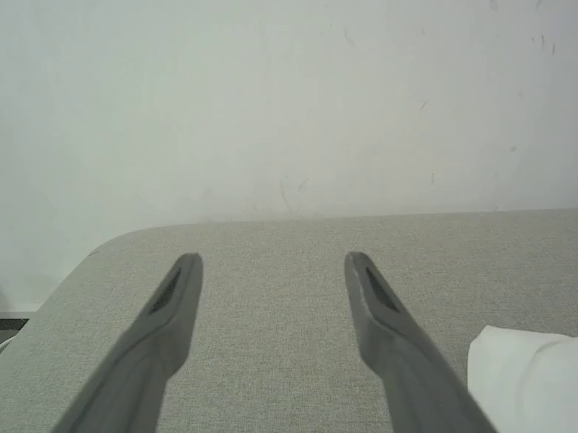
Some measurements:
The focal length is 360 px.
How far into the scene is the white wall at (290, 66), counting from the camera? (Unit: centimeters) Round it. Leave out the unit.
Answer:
54
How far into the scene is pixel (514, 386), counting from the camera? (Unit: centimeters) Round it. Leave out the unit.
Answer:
23
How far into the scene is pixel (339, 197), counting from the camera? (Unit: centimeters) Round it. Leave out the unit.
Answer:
66
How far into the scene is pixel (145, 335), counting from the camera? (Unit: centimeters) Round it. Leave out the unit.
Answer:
7
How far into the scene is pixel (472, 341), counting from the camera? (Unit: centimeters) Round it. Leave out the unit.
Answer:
29
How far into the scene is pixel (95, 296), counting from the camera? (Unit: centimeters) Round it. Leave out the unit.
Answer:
42
